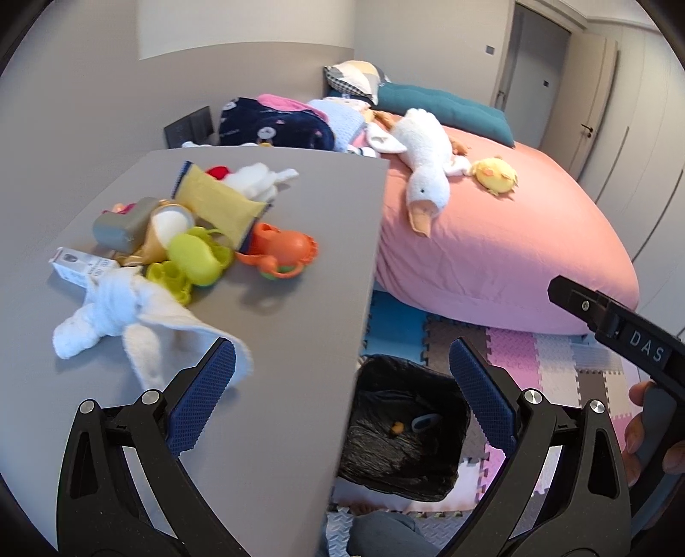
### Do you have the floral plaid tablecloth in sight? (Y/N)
N.

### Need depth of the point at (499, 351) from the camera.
38.4 inches.

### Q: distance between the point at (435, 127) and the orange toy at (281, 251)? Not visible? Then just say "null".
43.6 inches.

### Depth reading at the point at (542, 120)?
103.9 inches.

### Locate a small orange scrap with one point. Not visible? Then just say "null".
(396, 426)

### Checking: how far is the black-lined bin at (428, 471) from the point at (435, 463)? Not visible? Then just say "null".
1.2 inches.

